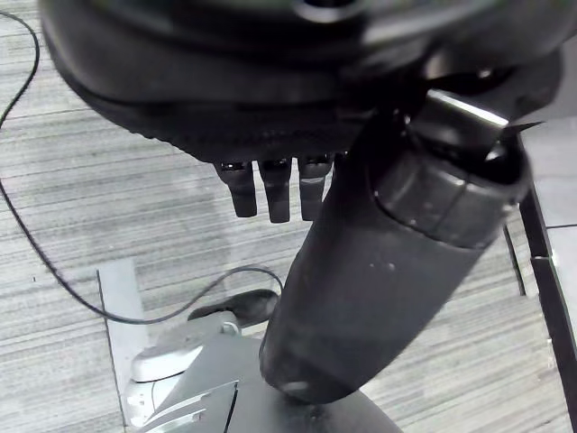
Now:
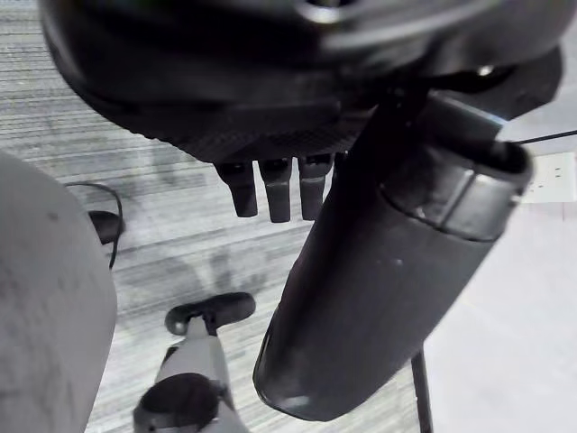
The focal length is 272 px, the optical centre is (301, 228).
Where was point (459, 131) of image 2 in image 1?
on the gripper
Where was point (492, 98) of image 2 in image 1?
on the gripper
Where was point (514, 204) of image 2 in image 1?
on the gripper
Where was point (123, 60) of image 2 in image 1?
on the gripper
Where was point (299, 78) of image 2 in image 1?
on the gripper
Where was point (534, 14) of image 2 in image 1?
on the gripper
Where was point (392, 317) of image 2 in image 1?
on the gripper
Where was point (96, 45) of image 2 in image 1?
on the gripper
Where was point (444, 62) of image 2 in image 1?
on the gripper
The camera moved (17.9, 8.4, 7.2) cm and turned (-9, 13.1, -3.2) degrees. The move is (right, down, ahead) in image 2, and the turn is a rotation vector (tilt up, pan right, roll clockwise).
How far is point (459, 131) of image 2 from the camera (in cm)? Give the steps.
In image 1: it moves with the camera, so can't triangulate
Depth: about 4.8 cm
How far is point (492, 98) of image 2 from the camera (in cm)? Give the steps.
In image 1: it moves with the camera, so can't triangulate
Depth: about 4.8 cm
